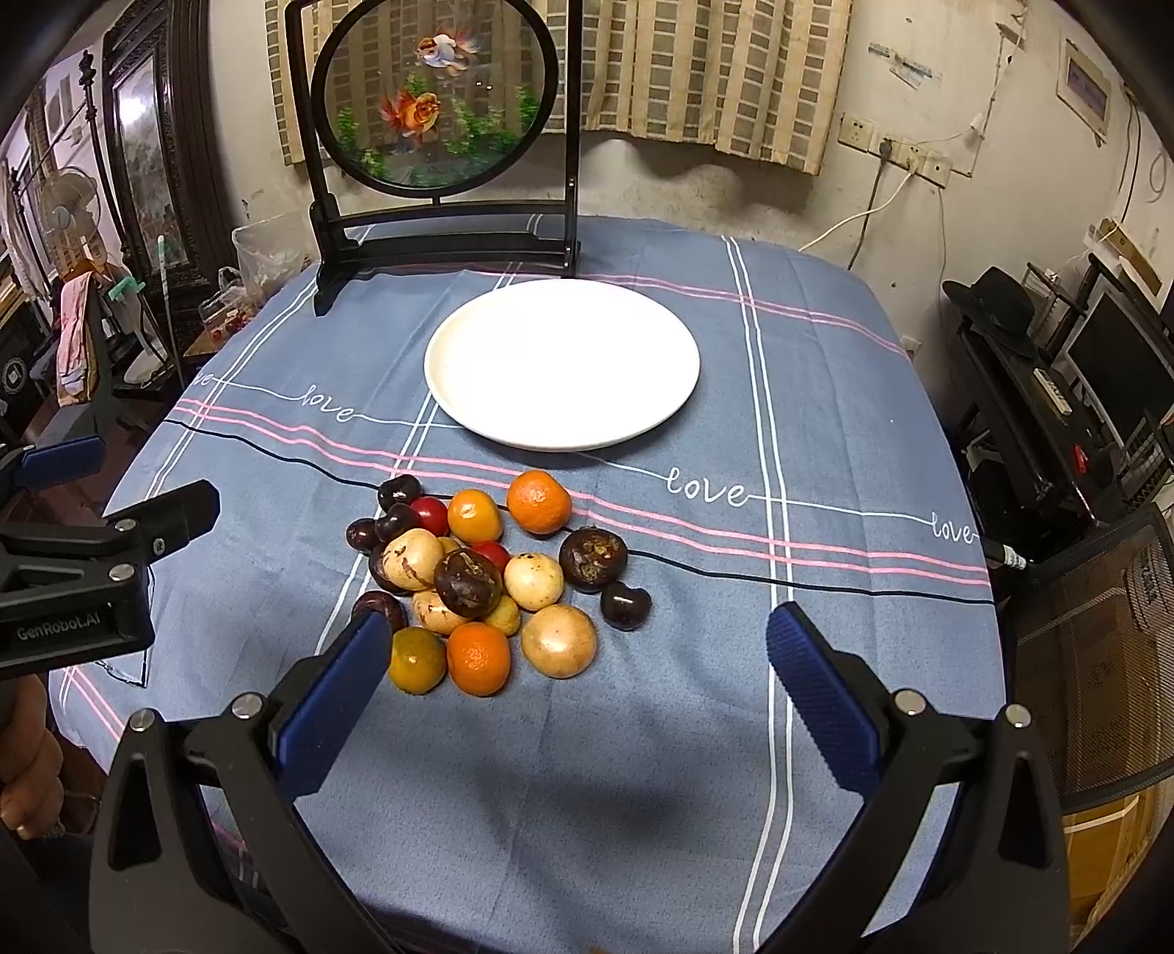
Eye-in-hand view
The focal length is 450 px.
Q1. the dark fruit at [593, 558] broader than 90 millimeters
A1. No.

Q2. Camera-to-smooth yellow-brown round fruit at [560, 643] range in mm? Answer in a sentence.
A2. The smooth yellow-brown round fruit at [560, 643] is at a depth of 250 millimeters.

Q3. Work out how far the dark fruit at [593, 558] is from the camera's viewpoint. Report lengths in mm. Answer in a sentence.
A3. The z-distance from the camera to the dark fruit at [593, 558] is 289 millimeters.

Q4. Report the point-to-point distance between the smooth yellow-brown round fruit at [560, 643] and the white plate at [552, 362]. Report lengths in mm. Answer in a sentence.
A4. The distance from the smooth yellow-brown round fruit at [560, 643] to the white plate at [552, 362] is 277 millimeters.

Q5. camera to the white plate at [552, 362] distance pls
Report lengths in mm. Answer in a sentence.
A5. The white plate at [552, 362] sits 430 millimeters from the camera.

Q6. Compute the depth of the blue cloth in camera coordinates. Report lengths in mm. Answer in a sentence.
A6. The distance from the camera to the blue cloth comes out to 211 millimeters.

